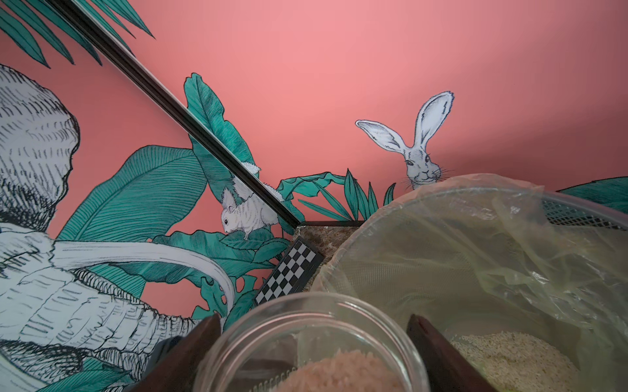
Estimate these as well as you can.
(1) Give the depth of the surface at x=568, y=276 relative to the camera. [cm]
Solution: 18.1
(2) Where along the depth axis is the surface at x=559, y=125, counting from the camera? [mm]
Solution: 308
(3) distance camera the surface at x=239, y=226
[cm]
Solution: 75.1
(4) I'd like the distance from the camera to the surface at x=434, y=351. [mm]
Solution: 76
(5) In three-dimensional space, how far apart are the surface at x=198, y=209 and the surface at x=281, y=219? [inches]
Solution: 12.3
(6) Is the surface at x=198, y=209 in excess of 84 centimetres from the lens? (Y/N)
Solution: N.
